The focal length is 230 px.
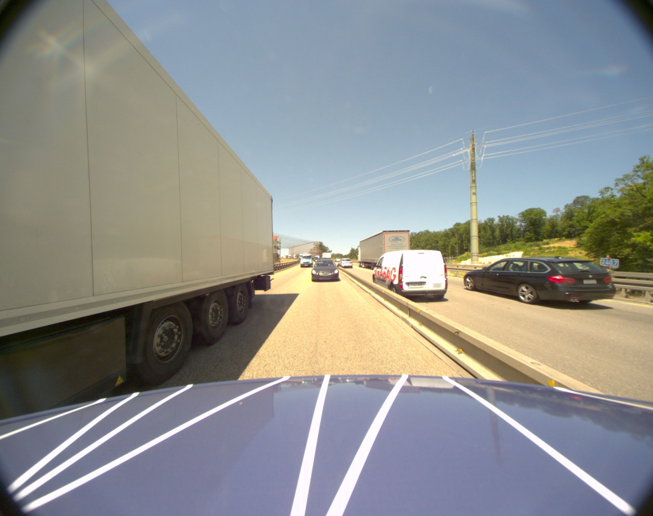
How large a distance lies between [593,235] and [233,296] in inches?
2864

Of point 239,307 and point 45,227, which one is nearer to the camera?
point 45,227

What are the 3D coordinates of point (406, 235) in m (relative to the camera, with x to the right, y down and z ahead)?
(7.06, -2.27, 20.54)

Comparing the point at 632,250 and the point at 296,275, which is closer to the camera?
the point at 296,275

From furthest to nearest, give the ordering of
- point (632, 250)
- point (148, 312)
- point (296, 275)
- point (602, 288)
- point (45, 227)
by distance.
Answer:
point (632, 250), point (296, 275), point (602, 288), point (148, 312), point (45, 227)

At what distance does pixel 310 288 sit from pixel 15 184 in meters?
11.6

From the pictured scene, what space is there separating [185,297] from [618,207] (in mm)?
72500

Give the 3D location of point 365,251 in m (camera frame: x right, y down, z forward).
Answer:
(5.15, -1.19, 31.15)

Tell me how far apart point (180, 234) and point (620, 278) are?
8829mm

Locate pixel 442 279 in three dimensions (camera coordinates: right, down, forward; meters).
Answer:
(2.97, 0.47, 5.92)

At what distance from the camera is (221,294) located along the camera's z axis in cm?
425

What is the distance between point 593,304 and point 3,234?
9.10 metres

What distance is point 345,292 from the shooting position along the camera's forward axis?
35.8 ft

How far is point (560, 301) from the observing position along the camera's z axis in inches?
238

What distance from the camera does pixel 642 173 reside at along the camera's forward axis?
1547 inches

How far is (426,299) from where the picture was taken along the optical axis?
5.91m

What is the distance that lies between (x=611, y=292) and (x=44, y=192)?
29.5 ft

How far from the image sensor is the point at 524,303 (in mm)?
7747

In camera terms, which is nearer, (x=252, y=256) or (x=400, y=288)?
(x=252, y=256)

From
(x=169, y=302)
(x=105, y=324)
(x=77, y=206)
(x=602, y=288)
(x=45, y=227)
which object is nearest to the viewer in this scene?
(x=45, y=227)

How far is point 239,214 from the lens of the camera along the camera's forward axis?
532 cm

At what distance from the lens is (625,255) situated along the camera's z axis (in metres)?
44.7

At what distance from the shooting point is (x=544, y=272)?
22.0ft
